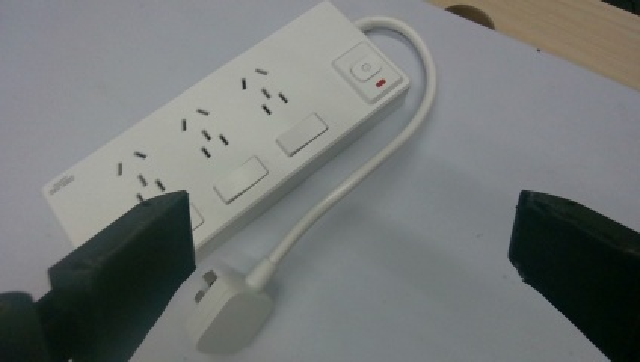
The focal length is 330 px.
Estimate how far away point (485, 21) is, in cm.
27.4
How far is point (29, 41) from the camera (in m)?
0.245
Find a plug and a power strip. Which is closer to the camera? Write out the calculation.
Plug: at (227, 319), depth: about 15.4 cm
Power strip: at (248, 131), depth: about 19.5 cm
Depths: 15.4 < 19.5
Answer: plug
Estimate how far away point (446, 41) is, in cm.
24.0
